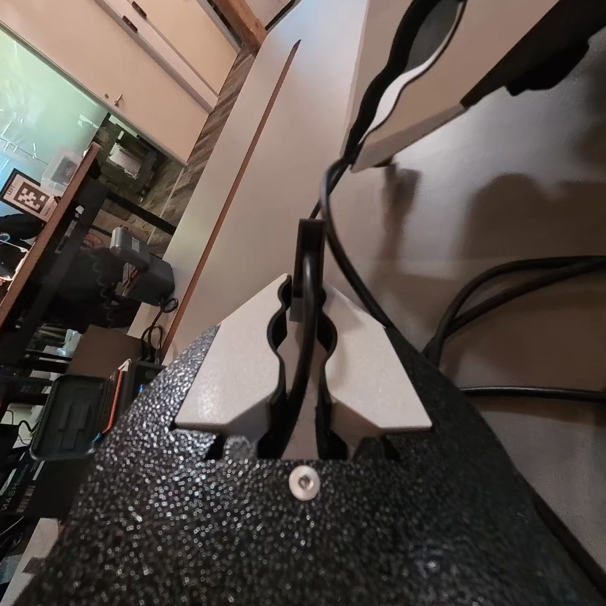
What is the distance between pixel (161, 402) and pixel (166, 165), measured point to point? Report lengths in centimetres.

Estimated: 541.4 centimetres.

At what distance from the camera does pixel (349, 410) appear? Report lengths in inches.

Close to 2.6 inches.

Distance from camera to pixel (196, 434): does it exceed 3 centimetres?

yes

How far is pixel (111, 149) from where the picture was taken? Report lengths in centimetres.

Pixel (111, 149) sits about 330.0 centimetres away.

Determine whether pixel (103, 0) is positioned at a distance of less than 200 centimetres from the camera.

no

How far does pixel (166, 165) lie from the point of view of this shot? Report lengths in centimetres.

Looks like 436.8 centimetres.

